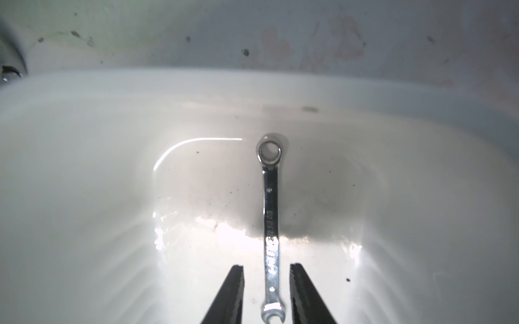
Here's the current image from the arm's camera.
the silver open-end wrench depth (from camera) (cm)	10.3
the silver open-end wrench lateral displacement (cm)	right by 0.4
